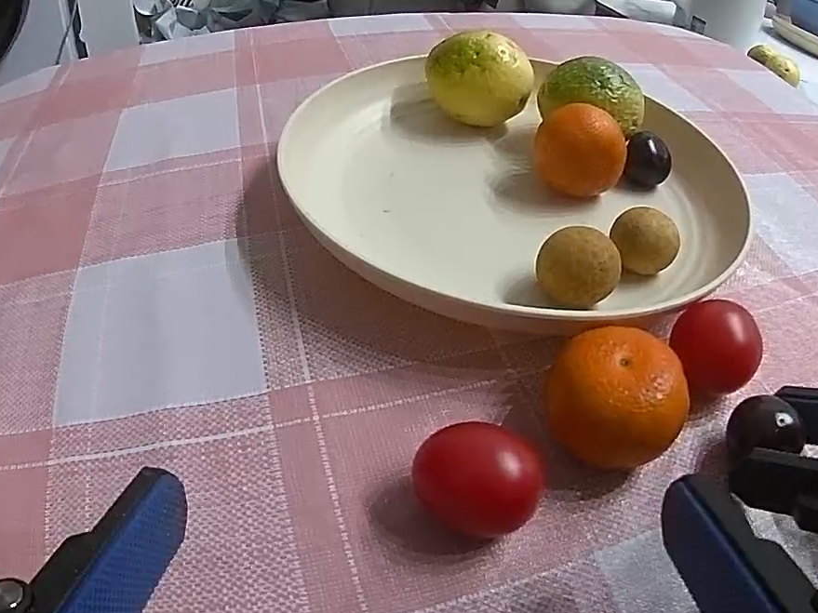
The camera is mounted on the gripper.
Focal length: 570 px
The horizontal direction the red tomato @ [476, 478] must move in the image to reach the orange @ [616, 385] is right.
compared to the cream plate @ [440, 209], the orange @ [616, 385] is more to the right in this shot.
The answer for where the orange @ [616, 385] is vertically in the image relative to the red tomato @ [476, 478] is up.
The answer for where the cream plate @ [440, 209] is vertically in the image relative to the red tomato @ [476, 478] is up.
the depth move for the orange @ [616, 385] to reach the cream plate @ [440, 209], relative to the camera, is farther
